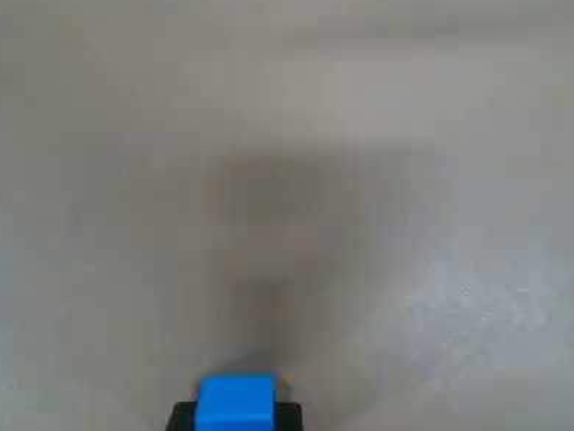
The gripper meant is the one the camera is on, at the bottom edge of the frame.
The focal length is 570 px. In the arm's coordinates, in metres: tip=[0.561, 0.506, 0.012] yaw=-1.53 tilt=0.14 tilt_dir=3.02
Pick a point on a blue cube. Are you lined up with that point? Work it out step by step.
Blue cube: at (236, 406)
Spot straight below the gripper: (241, 427)
Error right in the picture: about 0.001 m
Error up in the picture: about 0.015 m
Picture right, in the arm's axes = (cos(yaw), sin(yaw)) = (cos(-1.53), sin(-1.53)) = (0.041, -0.999)
Picture up, in the arm's axes = (-sin(yaw), cos(yaw)) = (0.999, 0.041)
Move = error right * picture right + error up * picture up = 0.001 * (0.041, -0.999) + 0.015 * (0.999, 0.041) = (0.015, 0.000) m
New position = tip + move = (0.561, 0.506) + (0.015, 0.000) = (0.576, 0.506) m
Distance to move = sqrt(0.015^2 + 0.000^2) = 0.015 m
Lined up (within 0.02 m)? 0.015 < 0.02, so yes
